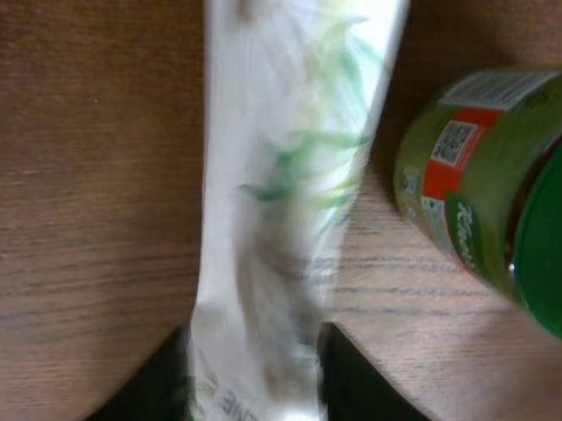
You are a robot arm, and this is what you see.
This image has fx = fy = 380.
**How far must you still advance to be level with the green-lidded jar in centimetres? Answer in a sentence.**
The approach depth from the fingertips to the green-lidded jar is about 0.5 cm.

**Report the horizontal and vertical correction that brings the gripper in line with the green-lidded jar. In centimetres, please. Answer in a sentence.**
In the plane at right angles to the fingers, the tool must move to align with the green-lidded jar by 5.5 cm right and 4.6 cm up.

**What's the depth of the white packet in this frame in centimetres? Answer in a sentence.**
In camera coordinates, the white packet has a depth of 10.7 cm.

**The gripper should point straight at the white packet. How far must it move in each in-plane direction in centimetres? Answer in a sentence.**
To aim the arm at the white packet, jog it 1.3 cm right and 6.5 cm up.

